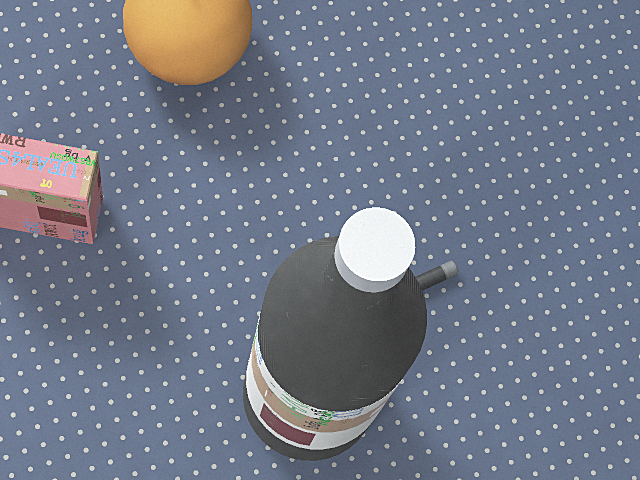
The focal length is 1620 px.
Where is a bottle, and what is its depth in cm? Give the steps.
Location: (335, 337)
Opposite edges: (260, 314), (418, 353)
Span in pixels = √((418 - 260)² + (353 - 314)²) = 163 px
Actual span ≈ 7.4 cm
Distance from the camera = focal length × actual span / span in pixels = 1620 × 7.4 / 163 = 73.5 cm
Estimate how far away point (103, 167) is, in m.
0.946
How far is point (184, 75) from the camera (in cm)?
92.4
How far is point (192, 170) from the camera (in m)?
0.950
